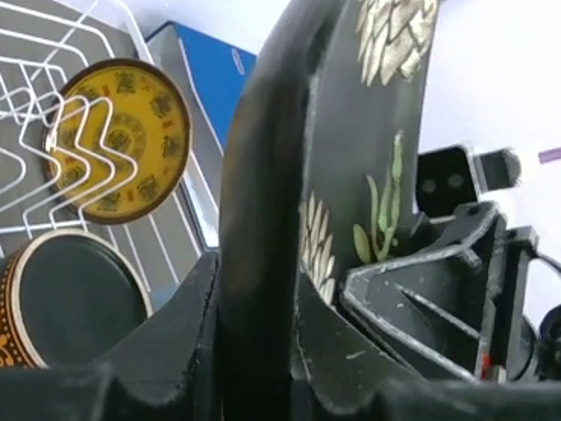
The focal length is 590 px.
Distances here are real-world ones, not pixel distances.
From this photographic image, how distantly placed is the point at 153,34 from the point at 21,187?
324 mm

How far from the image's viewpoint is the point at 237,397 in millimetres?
95

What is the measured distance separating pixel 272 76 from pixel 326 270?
0.146 metres

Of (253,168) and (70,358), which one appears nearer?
(253,168)

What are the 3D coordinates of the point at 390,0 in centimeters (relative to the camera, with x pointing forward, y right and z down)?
(19.4, 3.6, -6.9)

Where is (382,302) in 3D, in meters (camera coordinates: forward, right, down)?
(0.255, 0.043, 0.039)

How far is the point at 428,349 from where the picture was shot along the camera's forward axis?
0.853 feet

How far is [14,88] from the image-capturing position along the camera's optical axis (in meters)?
0.545

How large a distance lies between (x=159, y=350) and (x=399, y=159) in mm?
184

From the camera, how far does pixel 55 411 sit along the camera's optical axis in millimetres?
34

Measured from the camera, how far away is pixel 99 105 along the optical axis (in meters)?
0.535

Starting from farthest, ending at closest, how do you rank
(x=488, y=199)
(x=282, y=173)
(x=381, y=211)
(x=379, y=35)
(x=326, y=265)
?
(x=488, y=199)
(x=381, y=211)
(x=326, y=265)
(x=379, y=35)
(x=282, y=173)

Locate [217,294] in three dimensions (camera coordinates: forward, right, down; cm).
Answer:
(10.0, -1.1, 1.4)

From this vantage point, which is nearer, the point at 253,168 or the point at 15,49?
the point at 253,168

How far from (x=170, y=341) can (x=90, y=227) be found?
1.594ft

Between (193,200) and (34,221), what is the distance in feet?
0.766

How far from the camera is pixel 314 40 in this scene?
0.312ft

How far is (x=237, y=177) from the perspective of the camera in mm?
93

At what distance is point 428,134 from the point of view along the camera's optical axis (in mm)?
895

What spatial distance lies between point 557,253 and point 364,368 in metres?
0.806

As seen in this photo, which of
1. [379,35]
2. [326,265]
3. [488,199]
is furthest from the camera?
[488,199]

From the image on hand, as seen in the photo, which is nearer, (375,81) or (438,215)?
(375,81)

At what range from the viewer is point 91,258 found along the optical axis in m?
0.357
